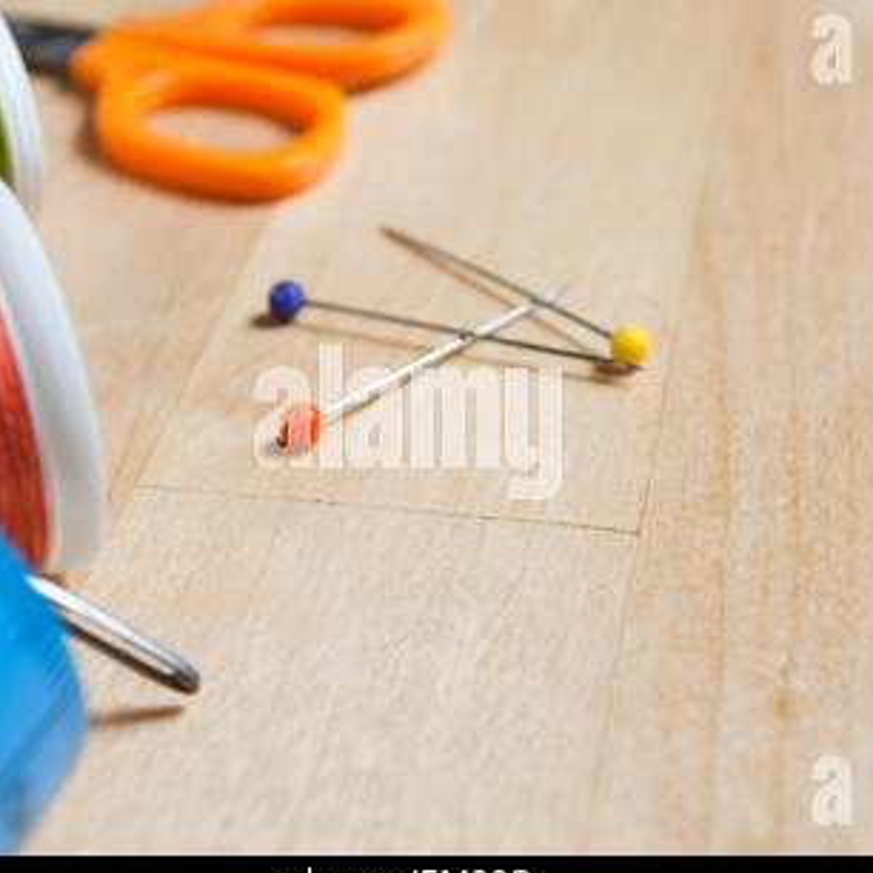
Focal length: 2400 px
From the viewpoint of this photo, the white spool rim located at (38,363) is 177 millimeters away.
In camera coordinates, the sewing pin located at (300,300) has a depth of 217 millimeters.
Point (569,520) is at a depth of 196 millimeters.
The photo places point (817,492) at a depth of 198 millimeters.
Looking through the camera, point (292,243) is about 228 millimeters away.
The real-world distance between point (569,520) and the white spool rim located at (38,363) is approximately 46 millimeters.
Point (529,457) has a depth from the camera of 202 millimeters.
